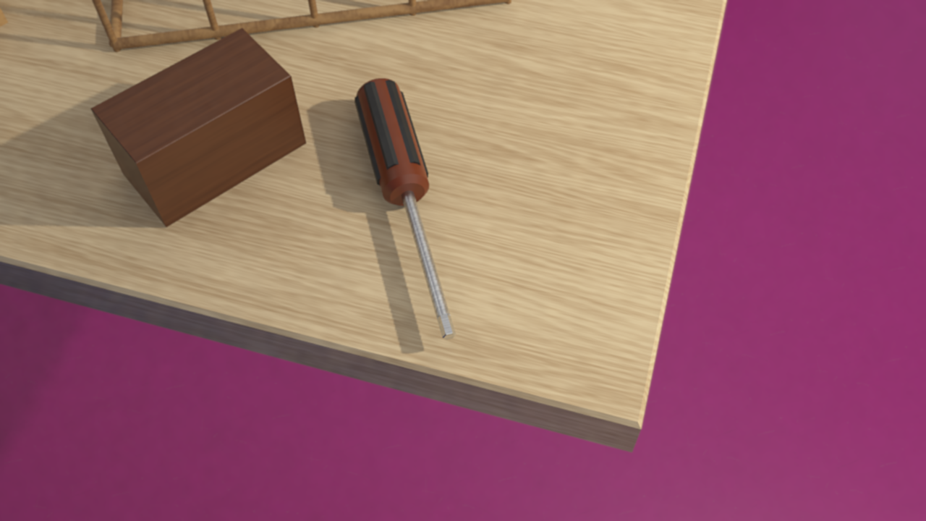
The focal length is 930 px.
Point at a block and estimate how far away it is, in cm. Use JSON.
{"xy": [202, 125], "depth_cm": 41.9}
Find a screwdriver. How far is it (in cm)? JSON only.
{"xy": [401, 172], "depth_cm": 43.5}
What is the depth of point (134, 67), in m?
0.51
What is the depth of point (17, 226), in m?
0.45
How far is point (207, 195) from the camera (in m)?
0.45
